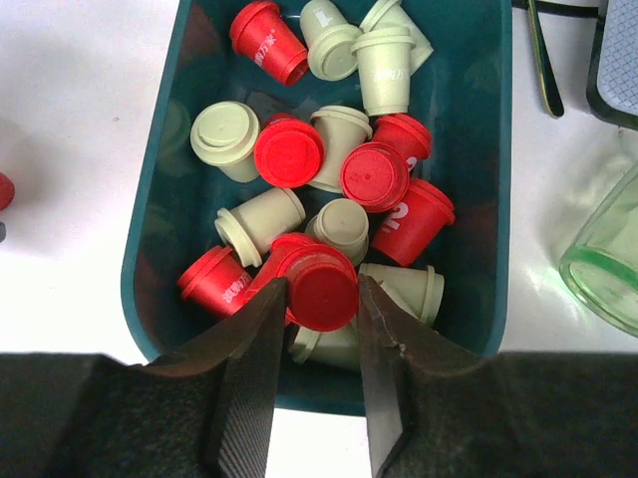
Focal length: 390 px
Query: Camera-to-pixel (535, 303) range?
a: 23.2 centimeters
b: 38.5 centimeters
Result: a
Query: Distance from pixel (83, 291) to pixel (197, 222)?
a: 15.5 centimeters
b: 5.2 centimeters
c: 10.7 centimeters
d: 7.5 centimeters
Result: d
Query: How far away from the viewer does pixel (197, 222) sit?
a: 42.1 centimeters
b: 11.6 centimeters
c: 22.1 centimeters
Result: c
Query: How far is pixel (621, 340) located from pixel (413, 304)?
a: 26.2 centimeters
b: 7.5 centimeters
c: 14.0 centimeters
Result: c
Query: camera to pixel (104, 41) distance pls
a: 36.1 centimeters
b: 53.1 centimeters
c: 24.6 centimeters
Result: c
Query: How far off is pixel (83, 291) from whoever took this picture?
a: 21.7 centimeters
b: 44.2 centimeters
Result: a
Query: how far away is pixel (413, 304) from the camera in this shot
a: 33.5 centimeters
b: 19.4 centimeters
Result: b
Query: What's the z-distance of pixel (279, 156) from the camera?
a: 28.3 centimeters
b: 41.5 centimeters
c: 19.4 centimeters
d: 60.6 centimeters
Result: c
